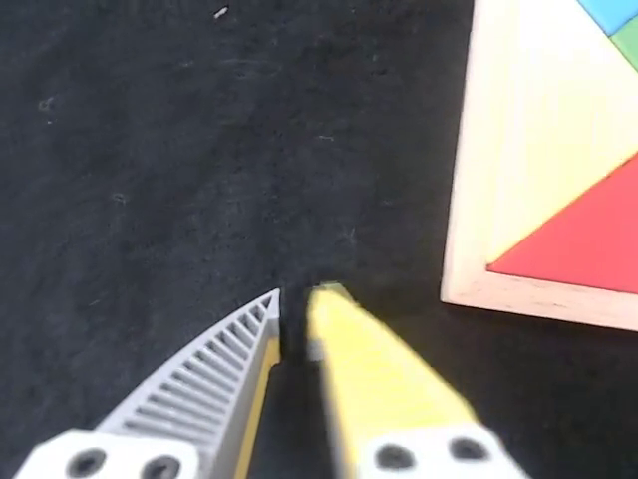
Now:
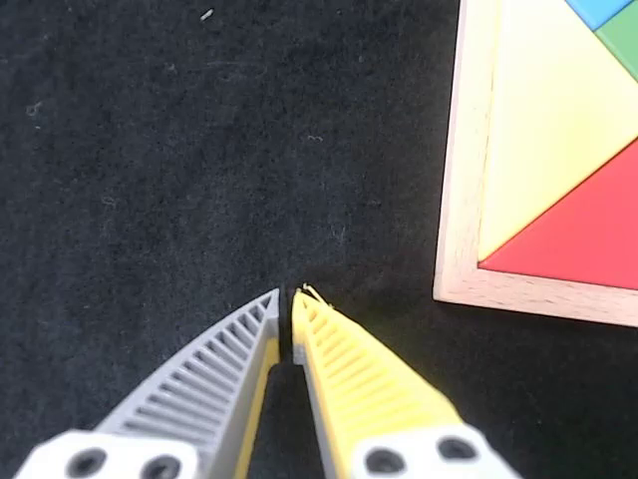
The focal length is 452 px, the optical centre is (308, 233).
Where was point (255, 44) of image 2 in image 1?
[270, 43]
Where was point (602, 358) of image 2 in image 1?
[610, 362]
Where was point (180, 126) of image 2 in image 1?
[193, 123]
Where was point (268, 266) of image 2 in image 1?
[279, 265]
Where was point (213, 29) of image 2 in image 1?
[228, 27]
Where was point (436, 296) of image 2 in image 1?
[443, 298]
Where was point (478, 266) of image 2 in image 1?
[487, 269]
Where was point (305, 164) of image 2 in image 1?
[318, 163]
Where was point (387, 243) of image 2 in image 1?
[398, 244]
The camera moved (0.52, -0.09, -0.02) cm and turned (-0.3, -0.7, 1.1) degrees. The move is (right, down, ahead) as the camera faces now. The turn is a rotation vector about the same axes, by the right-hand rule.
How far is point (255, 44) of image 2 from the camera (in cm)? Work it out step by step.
Same point in image 1: (270, 43)
Lens distortion: small
Without the rotation = (270, 43) rotated by (0.3, 0.7, -1.1) degrees = (272, 41)
Parallax in x = 272 - 255 = 17 px
Pixels from centre = 272 - 308 = -36 px
Depth = (focal length × move right - pixels from centre × move ahead) / parallax = (452 × 0.52 - (-36) × (-0.02)) / 17 = (235.04 - 0.72) / 17 = 234.32 / 17 = 13.8 cm
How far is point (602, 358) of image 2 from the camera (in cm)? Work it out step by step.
Same point in image 1: (610, 362)
Lens distortion: small
Without the rotation = (610, 362) rotated by (0.3, 0.7, -1.1) degrees = (620, 355)
Parallax in x = 620 - 602 = 18 px
Pixels from centre = 620 - 308 = 312 px
Depth = (focal length × move right - pixels from centre × move ahead) / parallax = (452 × 0.52 - 312 × (-0.02)) / 18 = (235.04 - (-6.24)) / 18 = 241.28 / 18 = 13.4 cm
